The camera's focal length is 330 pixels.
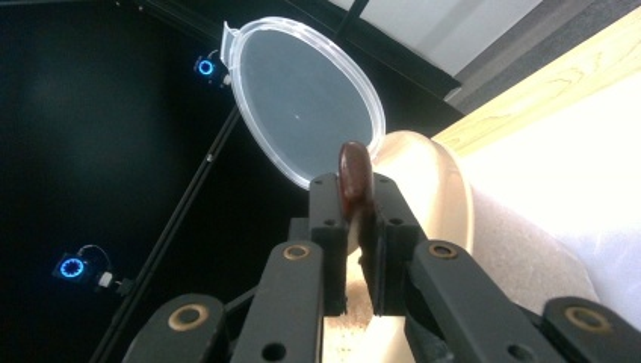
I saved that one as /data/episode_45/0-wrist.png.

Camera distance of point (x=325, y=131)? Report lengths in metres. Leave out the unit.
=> 0.240
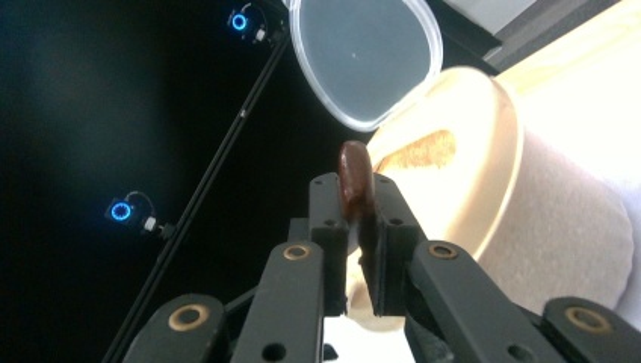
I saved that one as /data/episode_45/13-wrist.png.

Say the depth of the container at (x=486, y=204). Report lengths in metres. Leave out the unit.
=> 0.159
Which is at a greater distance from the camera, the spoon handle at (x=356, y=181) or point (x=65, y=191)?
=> point (x=65, y=191)
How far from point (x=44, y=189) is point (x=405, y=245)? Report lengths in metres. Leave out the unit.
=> 1.285
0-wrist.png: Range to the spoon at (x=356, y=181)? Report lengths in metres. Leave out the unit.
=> 0.087
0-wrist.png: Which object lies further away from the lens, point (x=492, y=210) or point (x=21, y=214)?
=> point (x=21, y=214)
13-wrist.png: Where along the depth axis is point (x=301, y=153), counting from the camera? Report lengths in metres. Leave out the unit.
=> 1.316
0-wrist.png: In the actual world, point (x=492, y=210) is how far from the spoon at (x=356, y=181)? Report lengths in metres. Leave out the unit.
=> 0.127
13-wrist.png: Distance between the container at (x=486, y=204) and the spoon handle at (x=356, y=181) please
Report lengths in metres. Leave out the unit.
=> 0.103
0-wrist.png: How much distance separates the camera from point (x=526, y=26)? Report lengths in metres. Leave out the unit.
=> 1.536
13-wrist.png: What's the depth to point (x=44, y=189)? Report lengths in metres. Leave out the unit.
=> 1.015
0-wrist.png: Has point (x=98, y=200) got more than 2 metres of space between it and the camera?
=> no
